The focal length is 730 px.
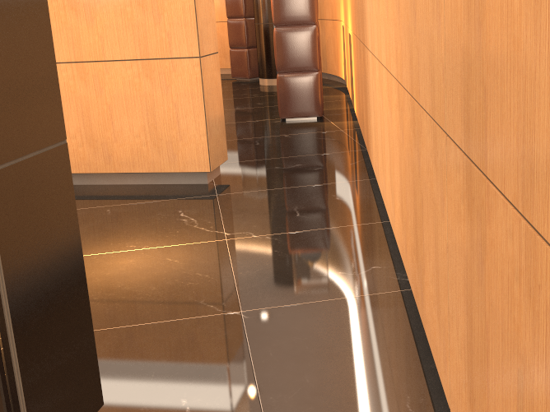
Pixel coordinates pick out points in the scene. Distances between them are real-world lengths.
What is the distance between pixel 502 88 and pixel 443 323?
107 cm

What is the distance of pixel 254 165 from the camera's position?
591cm

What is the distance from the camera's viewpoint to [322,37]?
37.1 ft

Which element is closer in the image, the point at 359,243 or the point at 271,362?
the point at 271,362

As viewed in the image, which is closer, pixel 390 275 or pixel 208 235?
pixel 390 275

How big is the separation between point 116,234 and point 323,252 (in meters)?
1.32

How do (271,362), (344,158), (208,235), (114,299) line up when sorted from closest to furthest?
(271,362), (114,299), (208,235), (344,158)

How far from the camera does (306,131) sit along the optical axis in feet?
23.6

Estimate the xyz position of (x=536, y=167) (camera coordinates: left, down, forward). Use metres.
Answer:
(-0.40, -0.06, 1.10)

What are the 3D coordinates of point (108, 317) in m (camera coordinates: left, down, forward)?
(0.72, 0.48, 3.26)

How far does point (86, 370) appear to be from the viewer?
2.34m

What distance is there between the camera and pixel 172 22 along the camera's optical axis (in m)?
5.09

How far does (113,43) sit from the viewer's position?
17.2 feet

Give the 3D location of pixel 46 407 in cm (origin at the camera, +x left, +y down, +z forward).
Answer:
(64, 56, 212)

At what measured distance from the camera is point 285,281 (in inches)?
137

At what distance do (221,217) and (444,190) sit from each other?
2.69 meters

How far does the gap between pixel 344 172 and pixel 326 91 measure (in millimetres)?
4748

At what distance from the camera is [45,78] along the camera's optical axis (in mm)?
2094

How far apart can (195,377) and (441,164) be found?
1238 mm

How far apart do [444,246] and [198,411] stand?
1.00m

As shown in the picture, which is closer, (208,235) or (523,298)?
(523,298)

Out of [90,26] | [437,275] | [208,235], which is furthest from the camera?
[90,26]

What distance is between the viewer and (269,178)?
545cm
